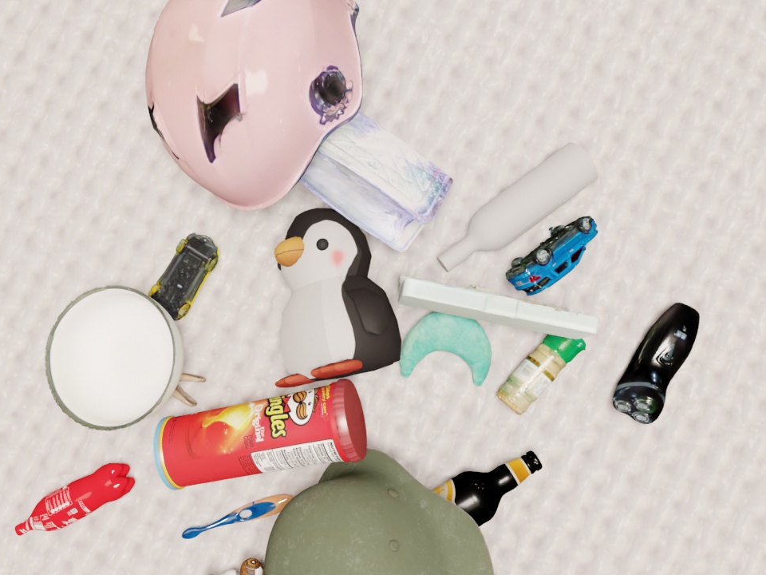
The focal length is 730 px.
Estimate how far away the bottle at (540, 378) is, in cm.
82.4
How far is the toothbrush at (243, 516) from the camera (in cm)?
84.1
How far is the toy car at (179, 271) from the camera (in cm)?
83.4
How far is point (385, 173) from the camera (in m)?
0.767
